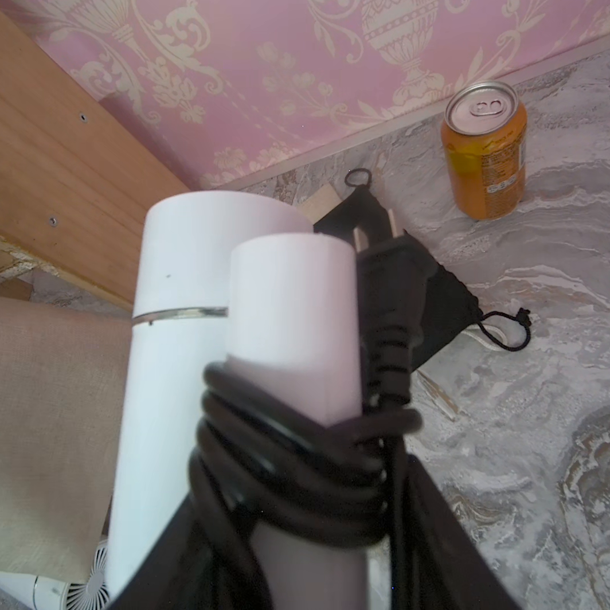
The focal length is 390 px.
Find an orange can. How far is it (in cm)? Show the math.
Position in the image: (483, 133)
Endpoints: (484, 82), (484, 218)
Size in pixels = 218 - 82 = 136 px
Physical size ≈ 11.4 cm
Depth = focal length * physical size / size in pixels = 390 * 11.4 / 136 = 32.7 cm
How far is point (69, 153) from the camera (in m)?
0.374
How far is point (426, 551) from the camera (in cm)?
6.9
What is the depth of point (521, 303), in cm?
34.2
